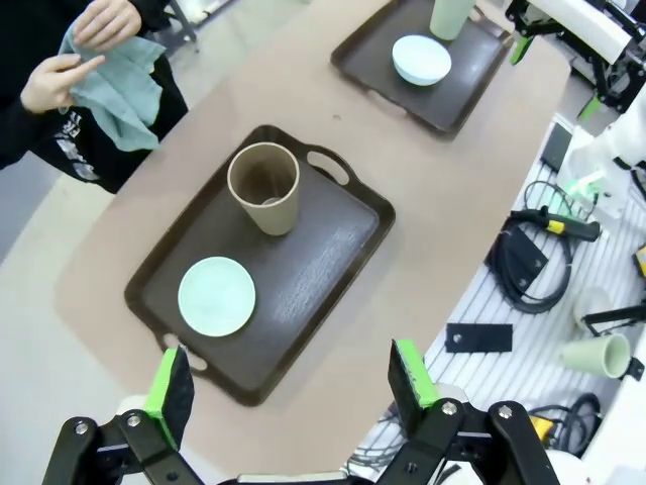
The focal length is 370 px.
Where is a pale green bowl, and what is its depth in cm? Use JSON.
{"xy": [216, 296], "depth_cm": 53.1}
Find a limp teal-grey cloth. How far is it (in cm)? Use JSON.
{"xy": [117, 81], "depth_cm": 48.3}
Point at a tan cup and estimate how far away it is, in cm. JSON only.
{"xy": [267, 192], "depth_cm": 57.6}
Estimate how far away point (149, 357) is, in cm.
54.1
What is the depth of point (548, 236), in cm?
74.4
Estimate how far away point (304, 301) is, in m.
0.561
